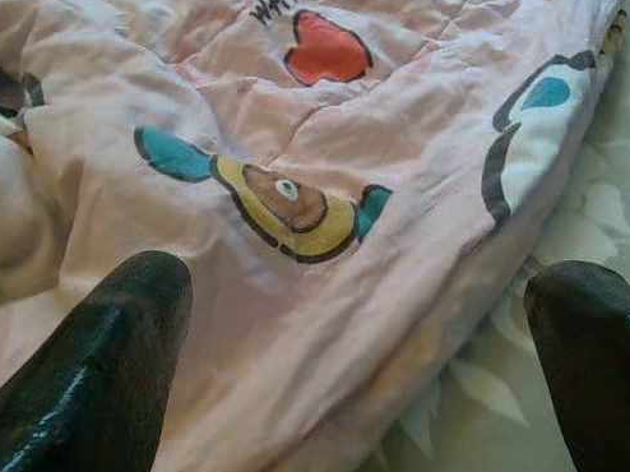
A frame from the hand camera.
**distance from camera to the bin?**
Bin not found.

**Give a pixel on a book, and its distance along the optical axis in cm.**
Not found.

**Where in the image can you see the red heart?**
(x=327, y=50)

